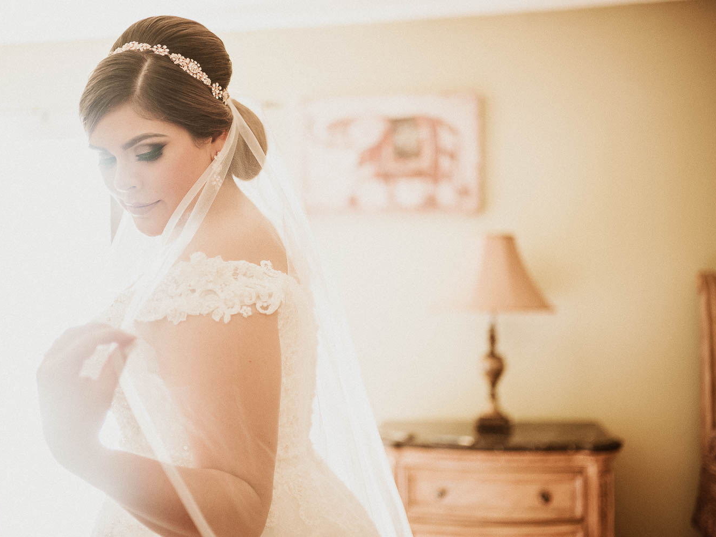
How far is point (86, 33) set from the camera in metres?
3.23

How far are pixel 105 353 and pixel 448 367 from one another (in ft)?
7.93

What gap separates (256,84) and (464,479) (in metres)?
2.09

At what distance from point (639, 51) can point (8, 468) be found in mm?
3464

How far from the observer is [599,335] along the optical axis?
3.01 meters

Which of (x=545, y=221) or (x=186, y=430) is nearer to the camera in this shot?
(x=186, y=430)

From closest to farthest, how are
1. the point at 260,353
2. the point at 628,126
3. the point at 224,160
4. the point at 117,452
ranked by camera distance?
the point at 117,452, the point at 260,353, the point at 224,160, the point at 628,126

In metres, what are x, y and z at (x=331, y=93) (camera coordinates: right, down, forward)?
(-0.13, -0.86, 3.14)

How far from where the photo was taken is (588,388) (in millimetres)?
3013

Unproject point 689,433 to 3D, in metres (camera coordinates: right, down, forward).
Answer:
(1.52, 0.75, 2.97)

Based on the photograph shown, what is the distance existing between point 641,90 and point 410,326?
5.01 ft

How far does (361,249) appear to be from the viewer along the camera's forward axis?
10.3 feet

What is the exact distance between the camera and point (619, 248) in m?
3.00

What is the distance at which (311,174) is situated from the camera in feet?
10.3

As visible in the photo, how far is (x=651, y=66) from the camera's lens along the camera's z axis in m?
2.99

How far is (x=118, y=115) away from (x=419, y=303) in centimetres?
233

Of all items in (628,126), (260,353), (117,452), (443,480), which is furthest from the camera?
(628,126)

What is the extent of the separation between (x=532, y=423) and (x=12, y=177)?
283 cm

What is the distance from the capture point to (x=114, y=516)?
0.93m

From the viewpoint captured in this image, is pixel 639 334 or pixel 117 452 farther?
pixel 639 334

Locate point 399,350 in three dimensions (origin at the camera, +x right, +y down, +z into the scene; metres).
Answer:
(0.20, 0.40, 3.12)

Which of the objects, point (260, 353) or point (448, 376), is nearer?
point (260, 353)

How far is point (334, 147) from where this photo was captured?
3.12m
